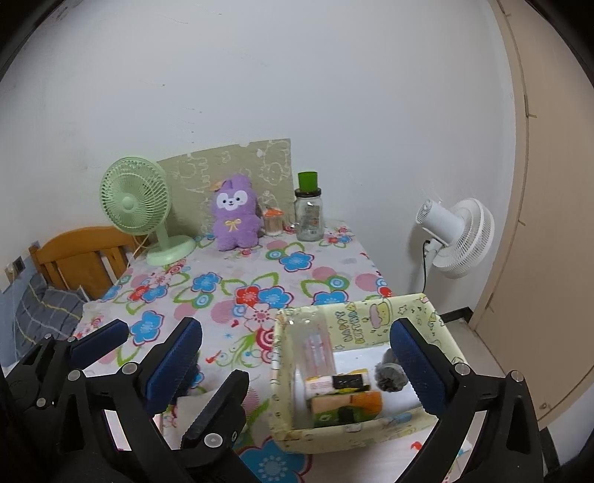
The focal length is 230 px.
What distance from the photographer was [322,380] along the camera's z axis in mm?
219

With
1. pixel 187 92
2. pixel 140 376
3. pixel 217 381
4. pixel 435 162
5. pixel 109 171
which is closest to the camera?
pixel 140 376

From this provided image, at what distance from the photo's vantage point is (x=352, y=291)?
43.9 cm

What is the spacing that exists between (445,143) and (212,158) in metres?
0.828

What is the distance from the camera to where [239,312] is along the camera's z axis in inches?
16.16

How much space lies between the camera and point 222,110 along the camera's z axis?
56.7 centimetres

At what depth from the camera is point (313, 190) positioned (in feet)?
1.902

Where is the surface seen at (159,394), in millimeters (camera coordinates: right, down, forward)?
(-51, 52, 62)

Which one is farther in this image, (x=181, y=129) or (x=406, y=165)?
(x=406, y=165)

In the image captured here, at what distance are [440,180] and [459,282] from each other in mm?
616

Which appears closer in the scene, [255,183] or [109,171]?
[109,171]

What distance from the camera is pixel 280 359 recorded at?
0.209 m

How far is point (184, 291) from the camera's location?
47.5 cm

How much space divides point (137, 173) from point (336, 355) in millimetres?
564

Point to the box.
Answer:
(290, 375)

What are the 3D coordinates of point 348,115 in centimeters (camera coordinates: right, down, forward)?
(16.5, -43.1, 60.2)

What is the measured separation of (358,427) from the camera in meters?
0.136

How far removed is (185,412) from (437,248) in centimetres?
79.8
